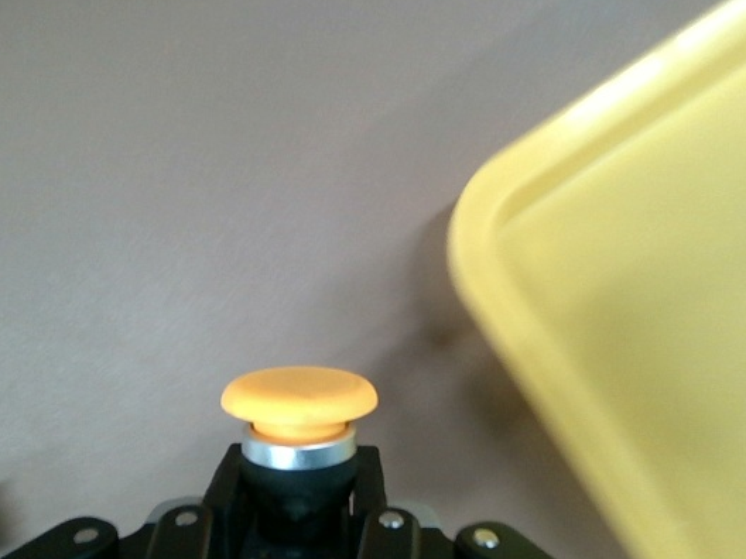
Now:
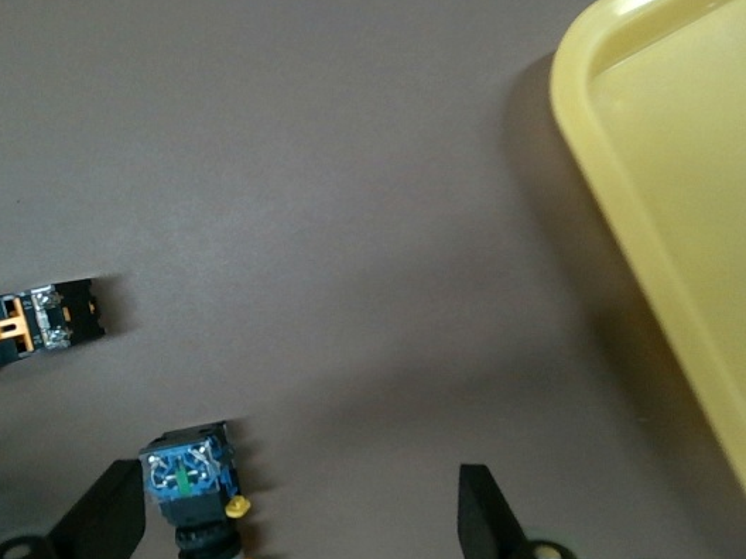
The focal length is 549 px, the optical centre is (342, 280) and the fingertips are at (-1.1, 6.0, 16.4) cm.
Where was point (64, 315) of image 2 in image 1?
out of view
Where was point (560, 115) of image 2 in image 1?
[467, 282]
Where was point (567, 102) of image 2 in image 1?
[473, 265]
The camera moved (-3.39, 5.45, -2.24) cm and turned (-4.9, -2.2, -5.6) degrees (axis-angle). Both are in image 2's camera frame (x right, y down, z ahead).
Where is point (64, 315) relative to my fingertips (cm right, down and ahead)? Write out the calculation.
Match in image 1: out of view, so can't triangulate
Depth ~ 23.8 cm
Right of the camera = (x - centre x) * depth / focal length = (64 - 342) * 23.8 / 549 = -12.1 cm
Down from the camera = (y - centre y) * depth / focal length = (315 - 280) * 23.8 / 549 = 1.5 cm
Offset = (right, down, depth) - fingertips = (-12.1, 1.5, 23.8) - (-1.1, 6.0, 16.4) = (-11.0, -4.5, 7.4) cm
Is that point where the fingertips would close? no
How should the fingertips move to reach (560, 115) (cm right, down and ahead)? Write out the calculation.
Match in image 1: (467, 282)
Lens distortion: small
With the camera's turn undone = (467, 282) rotated by (4.9, 2.2, 5.6) degrees = (491, 248)
Shift in y = 248 - 115 = 133 px
Pixels from centre = 248 - 280 = -32 px
Depth = (focal length * move down - pixels from centre * move ahead) / shift = (549 * 5.45 - (-32) * (-2.24)) / 133 = (2992.05 - 71.68) / 133 = 2920.37 / 133 = 22.0 cm
Right of the camera = (x - centre x) * depth / focal length = (560 - 342) * 22.0 / 549 = 8.7 cm
Down from the camera = (y - centre y) * depth / focal length = (115 - 280) * 22.0 / 549 = -6.6 cm
Offset = (right, down, depth) - fingertips = (8.7, -6.6, 22.0) - (-1.1, 6.0, 16.4) = (9.8, -12.6, 5.6) cm
Is that point where the fingertips would close? no
